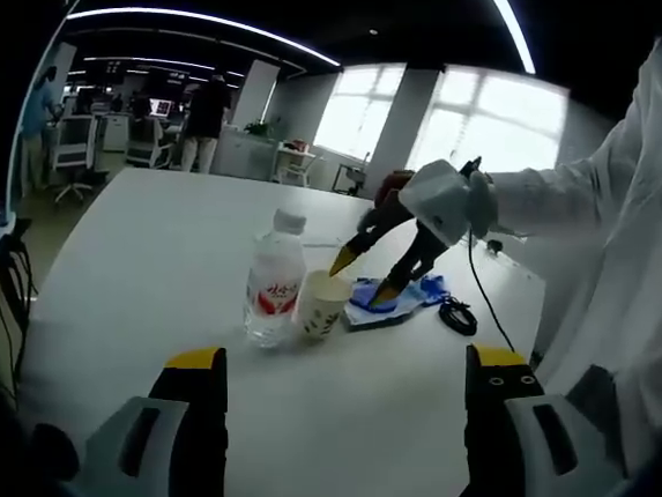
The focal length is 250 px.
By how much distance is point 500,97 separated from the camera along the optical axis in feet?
6.135

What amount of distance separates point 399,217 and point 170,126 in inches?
135.15

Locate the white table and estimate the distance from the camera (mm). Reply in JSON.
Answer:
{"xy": [142, 268], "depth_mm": 314}

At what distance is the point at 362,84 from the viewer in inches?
141.97

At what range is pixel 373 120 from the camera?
11.237 ft

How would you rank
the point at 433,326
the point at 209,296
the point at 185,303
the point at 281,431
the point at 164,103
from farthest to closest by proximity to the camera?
the point at 164,103, the point at 433,326, the point at 209,296, the point at 185,303, the point at 281,431

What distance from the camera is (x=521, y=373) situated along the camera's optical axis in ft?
0.210

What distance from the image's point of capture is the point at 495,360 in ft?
0.258

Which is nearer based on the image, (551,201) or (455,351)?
(551,201)

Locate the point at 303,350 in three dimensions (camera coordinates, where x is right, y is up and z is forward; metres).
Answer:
(-0.038, -0.136, 0.304)

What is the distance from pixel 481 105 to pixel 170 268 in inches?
124.43

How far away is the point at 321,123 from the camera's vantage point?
175.26 inches

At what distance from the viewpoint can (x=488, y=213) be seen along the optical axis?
178 mm

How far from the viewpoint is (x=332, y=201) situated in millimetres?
1148

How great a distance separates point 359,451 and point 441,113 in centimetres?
330.4

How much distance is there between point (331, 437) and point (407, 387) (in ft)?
0.455

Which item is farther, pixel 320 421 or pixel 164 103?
pixel 164 103

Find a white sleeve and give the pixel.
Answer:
(570,216)

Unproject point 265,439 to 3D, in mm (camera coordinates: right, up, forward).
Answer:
(-67, -184, 175)
